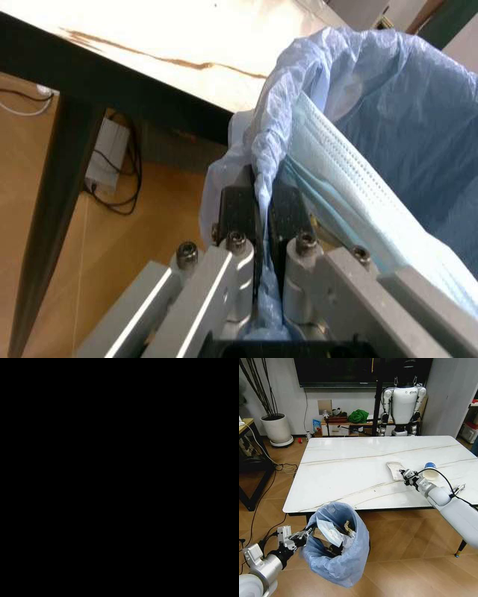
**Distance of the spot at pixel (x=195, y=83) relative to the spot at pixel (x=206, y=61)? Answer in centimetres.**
3.6 cm.

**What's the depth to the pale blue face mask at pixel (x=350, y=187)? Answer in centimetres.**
12.7 cm.

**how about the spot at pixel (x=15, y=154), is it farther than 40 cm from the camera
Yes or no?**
Yes.

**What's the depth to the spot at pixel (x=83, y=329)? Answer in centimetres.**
71.6 cm.

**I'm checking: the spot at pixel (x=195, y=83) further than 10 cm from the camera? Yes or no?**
Yes.

